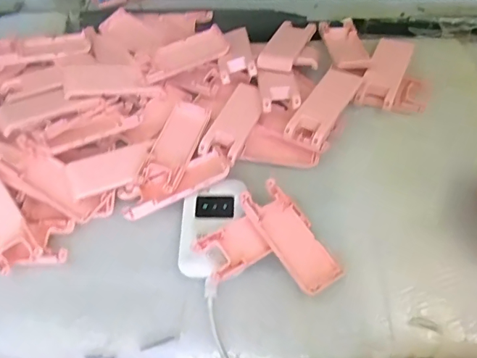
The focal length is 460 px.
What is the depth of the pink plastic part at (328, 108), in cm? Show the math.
Endpoints: (345, 71), (299, 144)
True size ~ 8.7 cm
Size in pixels = sqrt((345 - 299)**2 + (144 - 71)**2) = 86 px
Distance = focal length * true size / size in pixels = 460 * 8.7 / 86 = 46.5 cm
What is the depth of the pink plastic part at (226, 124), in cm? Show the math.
Endpoints: (243, 83), (202, 155)
True size ~ 8.4 cm
Size in pixels = sqrt((243 - 202)**2 + (155 - 83)**2) = 83 px
Distance = focal length * true size / size in pixels = 460 * 8.4 / 83 = 46.6 cm
